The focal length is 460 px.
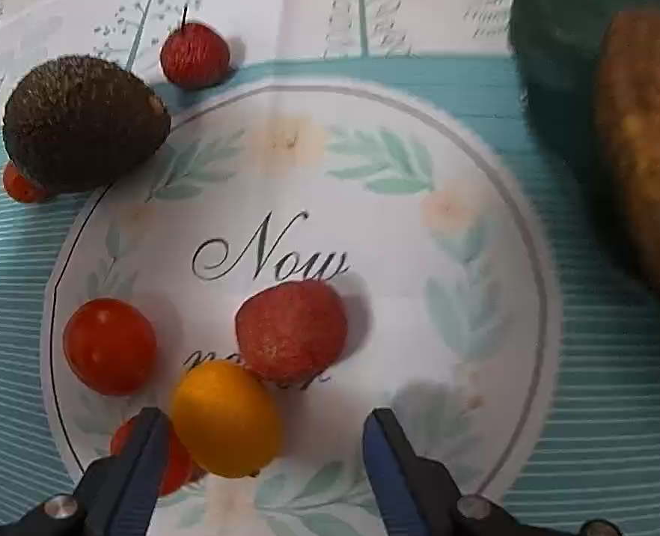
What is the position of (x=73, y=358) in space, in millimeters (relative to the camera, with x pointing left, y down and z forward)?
(87, 30, 136)

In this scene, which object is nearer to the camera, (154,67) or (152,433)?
(152,433)

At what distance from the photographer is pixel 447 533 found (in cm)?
7.3

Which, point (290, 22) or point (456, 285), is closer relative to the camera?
point (456, 285)

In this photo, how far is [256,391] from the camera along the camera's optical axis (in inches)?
4.97

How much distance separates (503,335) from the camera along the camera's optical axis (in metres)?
0.141

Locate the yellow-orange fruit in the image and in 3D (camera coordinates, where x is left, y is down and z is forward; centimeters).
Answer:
(225, 418), at (2.8, 4.2, 11.9)

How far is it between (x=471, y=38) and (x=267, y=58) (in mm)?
96

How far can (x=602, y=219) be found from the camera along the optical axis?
12.2 centimetres

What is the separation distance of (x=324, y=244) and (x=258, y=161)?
46 mm

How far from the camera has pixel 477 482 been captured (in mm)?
127

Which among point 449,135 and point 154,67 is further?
point 154,67

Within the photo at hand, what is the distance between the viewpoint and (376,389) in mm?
142

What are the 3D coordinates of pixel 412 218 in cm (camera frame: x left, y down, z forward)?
(-2.9, -1.7, 16.0)

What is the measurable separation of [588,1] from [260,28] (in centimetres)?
16.4

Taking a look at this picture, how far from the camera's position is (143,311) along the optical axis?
0.165 m

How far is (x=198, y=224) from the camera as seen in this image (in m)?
0.174

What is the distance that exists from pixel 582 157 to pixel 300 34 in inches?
5.55
